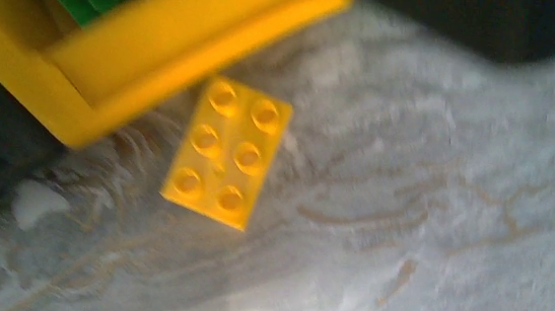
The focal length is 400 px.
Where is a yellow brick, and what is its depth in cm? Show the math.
Location: (227, 152)
Endpoints: (201, 213), (254, 89)
Size in pixels = √((254 − 201)² + (213 − 89)²) = 135 px
Real size ≈ 4.8 cm
Distance = focal length × real size / size in pixels = 400 × 4.8 / 135 = 14.2 cm
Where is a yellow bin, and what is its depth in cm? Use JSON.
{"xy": [190, 26], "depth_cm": 12.1}
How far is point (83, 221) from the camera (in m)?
0.159
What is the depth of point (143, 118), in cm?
16.1
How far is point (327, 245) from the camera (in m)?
0.161
